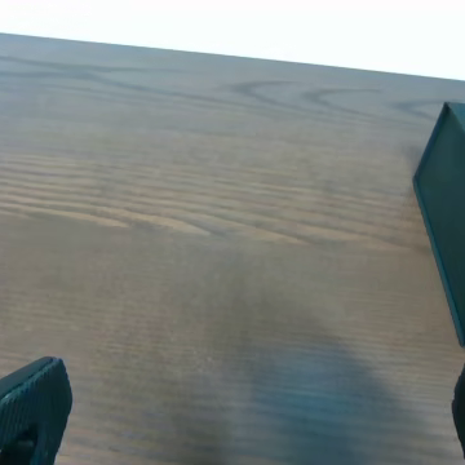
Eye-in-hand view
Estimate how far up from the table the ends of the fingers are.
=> I'd estimate 13.9 centimetres.
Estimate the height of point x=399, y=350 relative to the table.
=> Its height is 0.0 centimetres.
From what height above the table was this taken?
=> It's 23.0 centimetres up.
